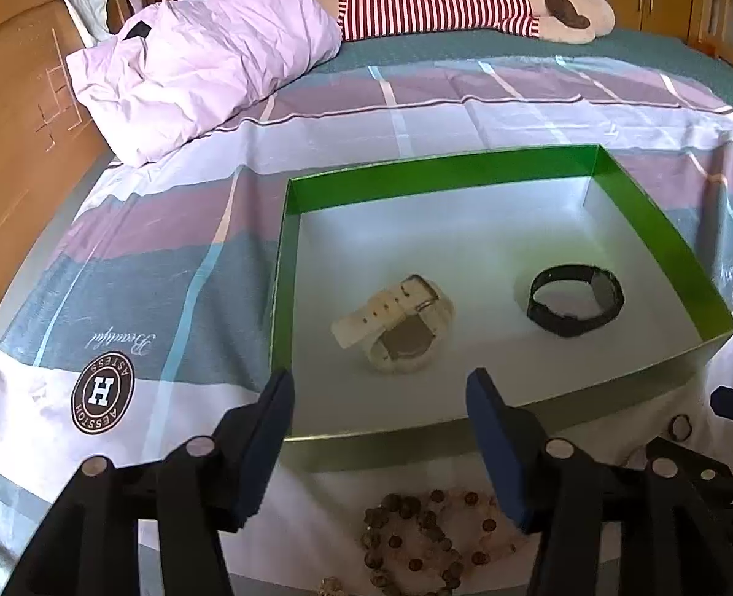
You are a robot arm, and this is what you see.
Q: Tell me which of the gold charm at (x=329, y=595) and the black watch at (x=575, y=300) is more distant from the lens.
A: The black watch.
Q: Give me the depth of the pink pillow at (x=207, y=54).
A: ~48.3 cm.
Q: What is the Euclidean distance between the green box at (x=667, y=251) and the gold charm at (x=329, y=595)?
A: ~31.1 cm.
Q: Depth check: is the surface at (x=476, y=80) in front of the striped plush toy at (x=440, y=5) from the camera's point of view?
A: Yep.
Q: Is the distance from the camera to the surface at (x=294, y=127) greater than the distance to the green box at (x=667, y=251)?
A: Yep.
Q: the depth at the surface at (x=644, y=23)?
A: ~84.5 cm.
